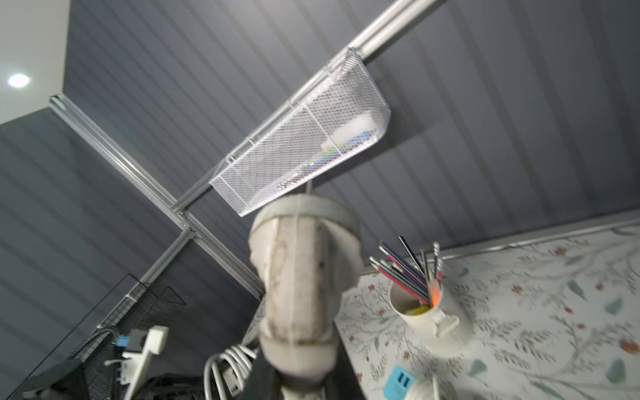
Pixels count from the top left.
distance camera to the surface at x=515, y=392 (centimeters) = 36.7
nearest pick (the surface at x=368, y=131, the surface at x=71, y=199) = surface at x=368, y=131
the surface at x=597, y=114 depth estimate (centimeters) = 37.1
the surface at x=10, y=263 depth from viewpoint (centimeters) = 57.7
